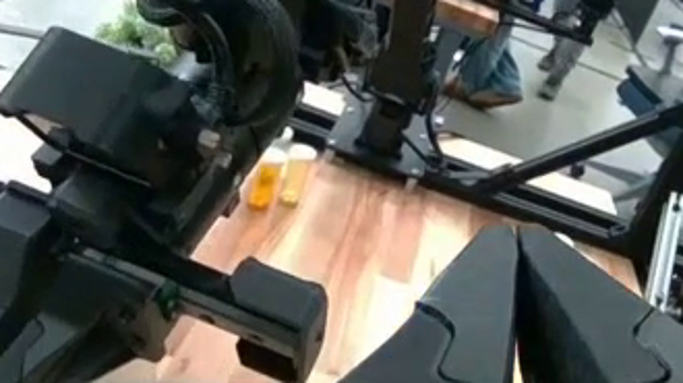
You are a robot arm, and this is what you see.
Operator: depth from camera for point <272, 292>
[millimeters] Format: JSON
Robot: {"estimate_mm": 274}
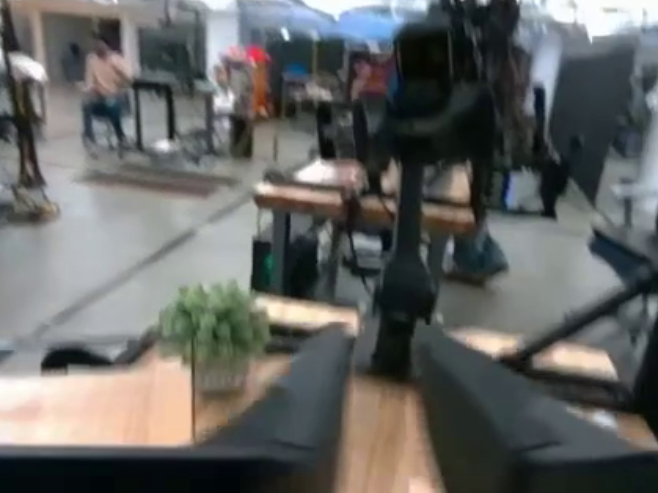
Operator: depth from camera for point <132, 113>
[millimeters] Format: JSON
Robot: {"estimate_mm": 5493}
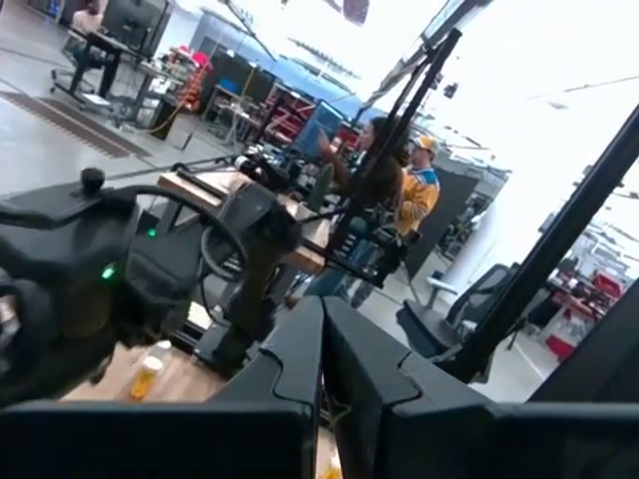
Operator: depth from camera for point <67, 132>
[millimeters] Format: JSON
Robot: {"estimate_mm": 4003}
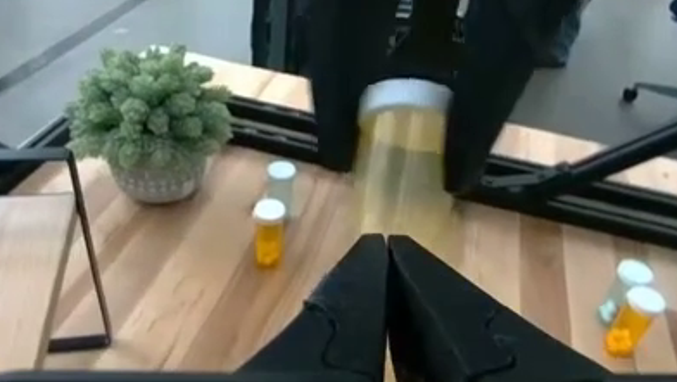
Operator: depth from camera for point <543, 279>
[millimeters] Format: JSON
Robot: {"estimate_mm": 531}
